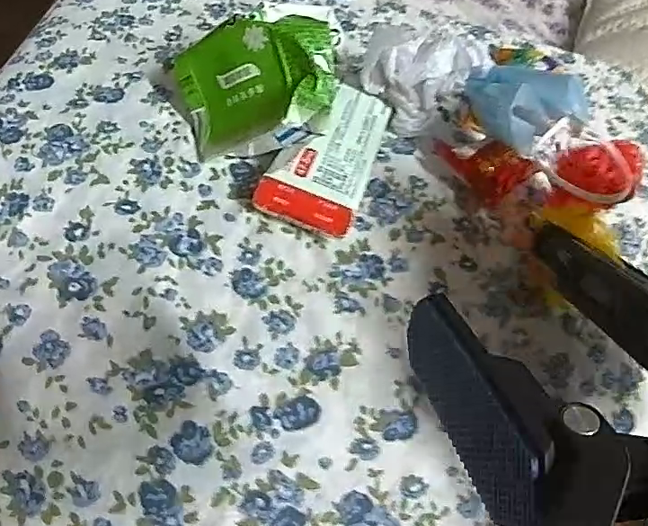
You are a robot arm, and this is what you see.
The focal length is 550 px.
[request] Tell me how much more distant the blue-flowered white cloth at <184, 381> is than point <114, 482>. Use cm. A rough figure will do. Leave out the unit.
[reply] 3
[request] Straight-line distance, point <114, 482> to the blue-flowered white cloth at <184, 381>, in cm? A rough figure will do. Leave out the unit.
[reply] 5
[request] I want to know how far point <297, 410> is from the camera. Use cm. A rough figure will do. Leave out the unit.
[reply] 21
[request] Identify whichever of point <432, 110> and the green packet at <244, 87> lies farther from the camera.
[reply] point <432, 110>
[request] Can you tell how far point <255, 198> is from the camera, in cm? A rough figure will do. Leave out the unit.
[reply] 25
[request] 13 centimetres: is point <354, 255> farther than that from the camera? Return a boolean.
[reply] True
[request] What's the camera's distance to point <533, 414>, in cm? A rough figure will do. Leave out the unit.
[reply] 8
